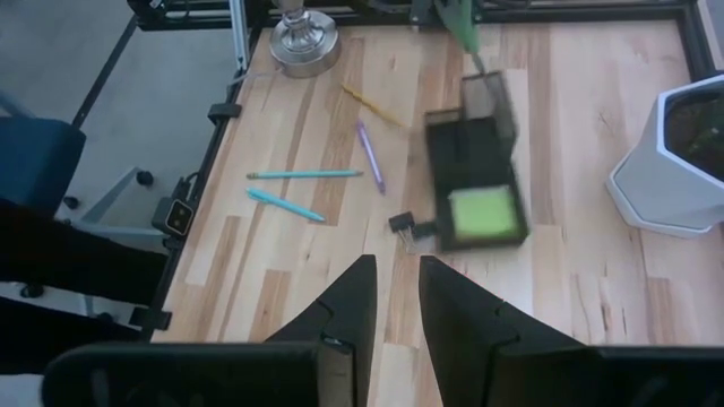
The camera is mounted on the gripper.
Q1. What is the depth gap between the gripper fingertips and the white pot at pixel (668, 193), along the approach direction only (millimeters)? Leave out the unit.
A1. 271

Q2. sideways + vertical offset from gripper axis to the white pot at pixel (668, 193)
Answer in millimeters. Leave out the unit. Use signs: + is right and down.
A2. (315, 68)

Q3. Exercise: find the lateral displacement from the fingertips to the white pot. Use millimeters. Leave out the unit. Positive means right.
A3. 315

